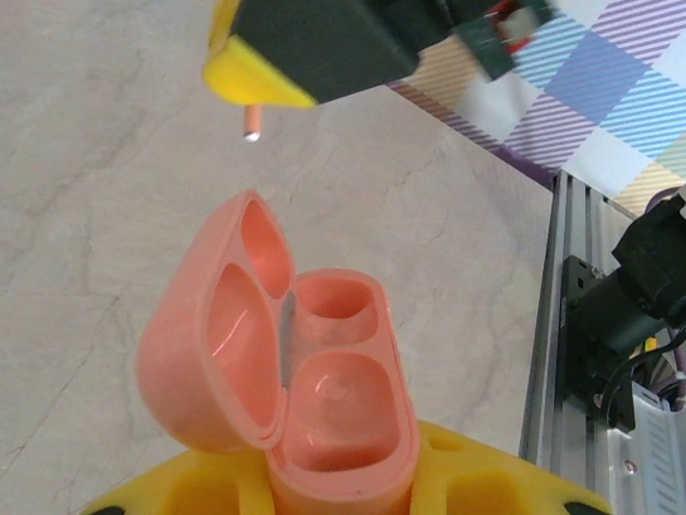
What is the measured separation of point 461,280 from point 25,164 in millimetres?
354

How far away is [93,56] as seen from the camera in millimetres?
446

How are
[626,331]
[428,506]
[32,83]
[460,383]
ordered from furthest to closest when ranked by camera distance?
[626,331] → [32,83] → [460,383] → [428,506]

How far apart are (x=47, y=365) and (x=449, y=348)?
10.70 inches

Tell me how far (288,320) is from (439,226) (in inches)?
16.53

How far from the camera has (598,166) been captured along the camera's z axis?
0.694 meters

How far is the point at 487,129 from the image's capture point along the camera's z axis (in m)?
0.719

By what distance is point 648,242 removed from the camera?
0.386 meters

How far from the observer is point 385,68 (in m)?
0.147

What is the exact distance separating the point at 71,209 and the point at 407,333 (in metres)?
0.252

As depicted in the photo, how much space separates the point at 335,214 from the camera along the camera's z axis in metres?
0.436

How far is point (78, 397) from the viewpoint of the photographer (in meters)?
0.252

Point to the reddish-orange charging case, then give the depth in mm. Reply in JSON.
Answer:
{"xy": [343, 428], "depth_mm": 71}

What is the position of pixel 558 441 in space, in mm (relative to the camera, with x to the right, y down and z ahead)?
(162, 138, 368)

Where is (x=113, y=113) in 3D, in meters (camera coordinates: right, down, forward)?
(-0.189, -0.119, 0.406)

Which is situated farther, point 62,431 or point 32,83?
point 32,83

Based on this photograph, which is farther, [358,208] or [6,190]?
[358,208]

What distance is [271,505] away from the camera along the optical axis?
5.9cm
